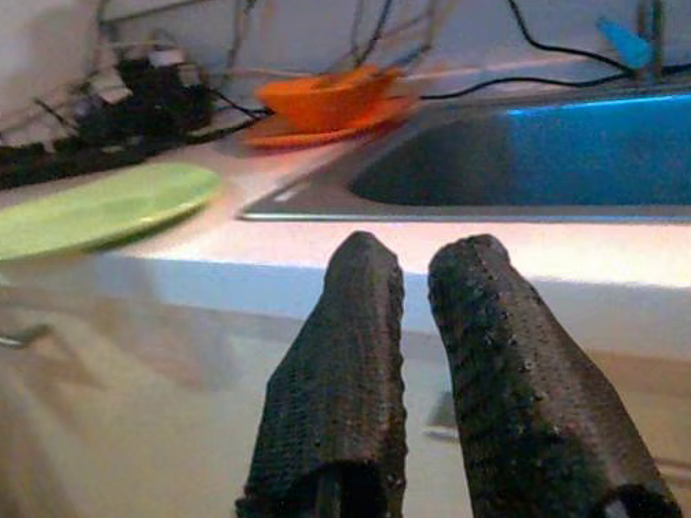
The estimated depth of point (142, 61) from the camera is 35.1 in.
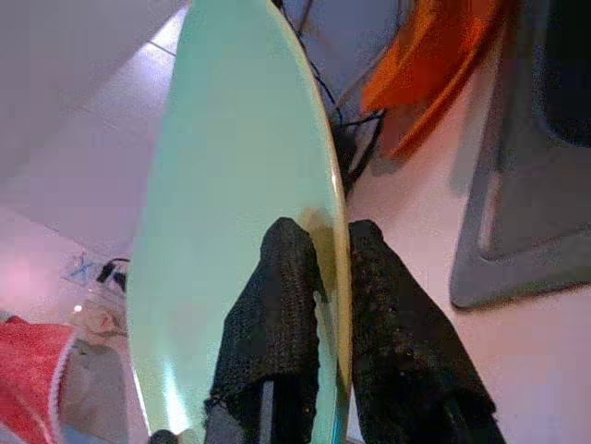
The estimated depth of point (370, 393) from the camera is 2.5 in.
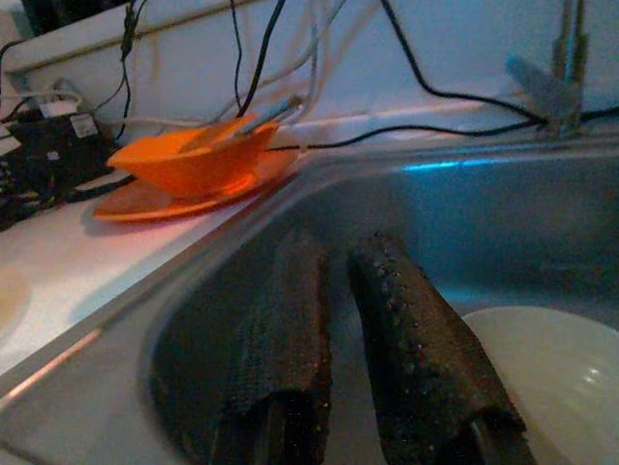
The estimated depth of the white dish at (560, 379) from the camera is 11.5 in.
